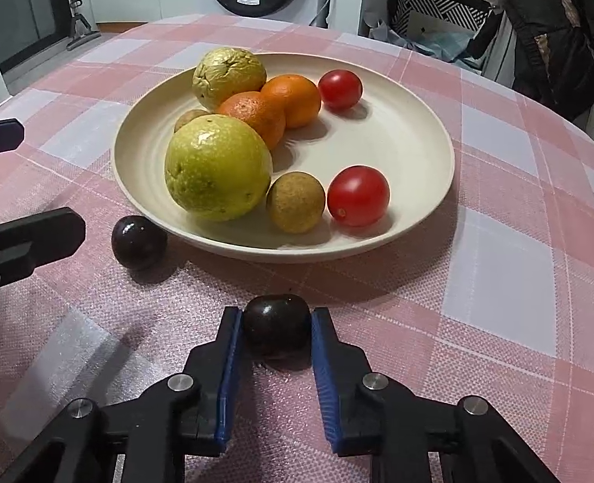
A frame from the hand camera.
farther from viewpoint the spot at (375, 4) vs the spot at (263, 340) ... the spot at (375, 4)
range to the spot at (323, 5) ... 100.8 cm
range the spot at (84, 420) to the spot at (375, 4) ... 148.6 cm
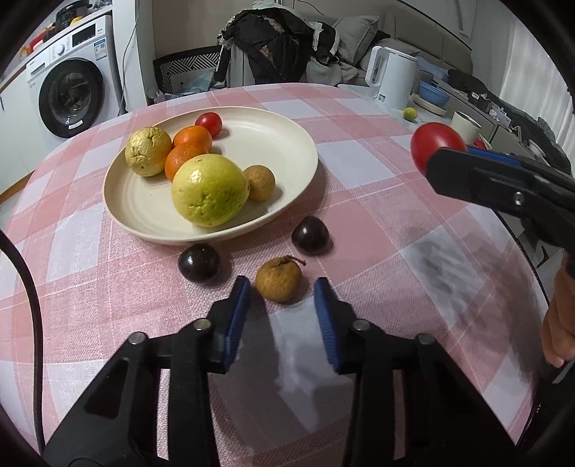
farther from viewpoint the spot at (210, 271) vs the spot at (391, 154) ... the spot at (391, 154)
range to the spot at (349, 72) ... 91.9 cm
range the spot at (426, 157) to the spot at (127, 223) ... 18.1 cm
